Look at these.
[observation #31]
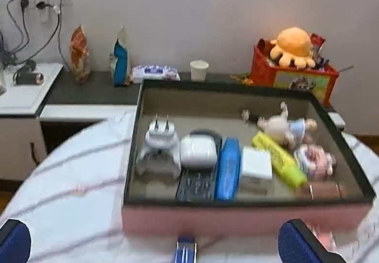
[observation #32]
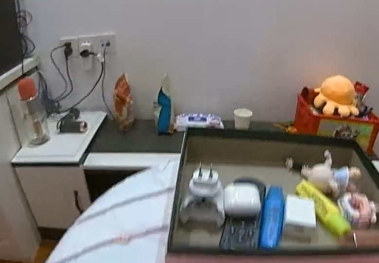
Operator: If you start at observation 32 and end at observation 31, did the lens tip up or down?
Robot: down
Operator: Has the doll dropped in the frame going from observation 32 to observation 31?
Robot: no
